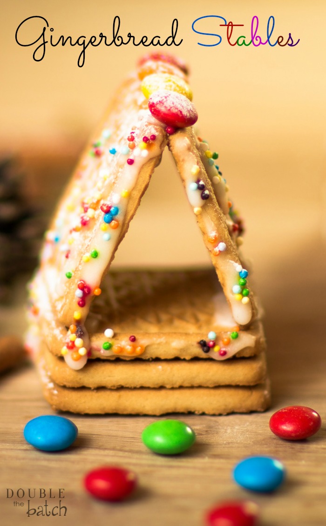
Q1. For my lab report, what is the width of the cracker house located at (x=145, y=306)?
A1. That'd be about 0.062 m.

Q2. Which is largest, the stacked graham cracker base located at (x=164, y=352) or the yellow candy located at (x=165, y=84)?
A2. The stacked graham cracker base is larger.

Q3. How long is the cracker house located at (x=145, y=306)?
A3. 0.102 m or so.

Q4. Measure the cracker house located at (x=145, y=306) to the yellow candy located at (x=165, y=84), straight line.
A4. ~0.070 m

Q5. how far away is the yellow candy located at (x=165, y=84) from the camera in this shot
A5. I'd say 0.274 m.

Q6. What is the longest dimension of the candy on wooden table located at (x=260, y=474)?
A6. Around 0.013 m long.

